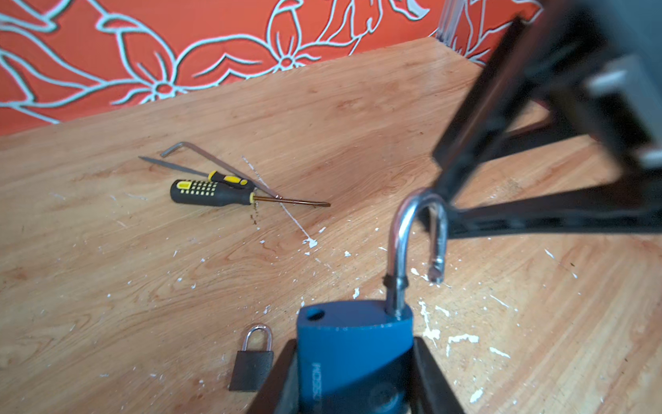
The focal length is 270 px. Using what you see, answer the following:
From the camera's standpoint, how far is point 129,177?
0.379 metres

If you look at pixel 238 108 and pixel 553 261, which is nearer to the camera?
pixel 553 261

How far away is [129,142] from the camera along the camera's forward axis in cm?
41.7

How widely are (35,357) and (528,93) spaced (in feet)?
1.290

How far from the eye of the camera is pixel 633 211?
2.56 inches

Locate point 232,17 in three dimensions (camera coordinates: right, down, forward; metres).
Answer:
(-0.170, -0.311, 0.476)

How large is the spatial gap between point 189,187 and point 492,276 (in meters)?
0.374

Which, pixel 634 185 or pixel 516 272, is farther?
pixel 516 272

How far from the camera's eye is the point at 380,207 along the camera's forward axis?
1.174 ft

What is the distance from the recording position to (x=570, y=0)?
55 millimetres

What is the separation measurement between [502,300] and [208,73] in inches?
22.98

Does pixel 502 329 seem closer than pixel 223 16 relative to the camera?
Yes

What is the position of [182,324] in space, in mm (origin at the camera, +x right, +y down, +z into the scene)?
(-142, 106, 274)

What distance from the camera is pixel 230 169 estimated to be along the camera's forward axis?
387mm

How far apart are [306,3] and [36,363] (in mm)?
594

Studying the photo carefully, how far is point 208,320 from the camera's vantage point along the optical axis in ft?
0.905

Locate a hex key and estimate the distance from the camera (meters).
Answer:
(195, 149), 0.411 meters

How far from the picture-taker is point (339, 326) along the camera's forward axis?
0.273ft

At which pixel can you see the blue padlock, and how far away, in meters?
[352,367], 0.081 meters
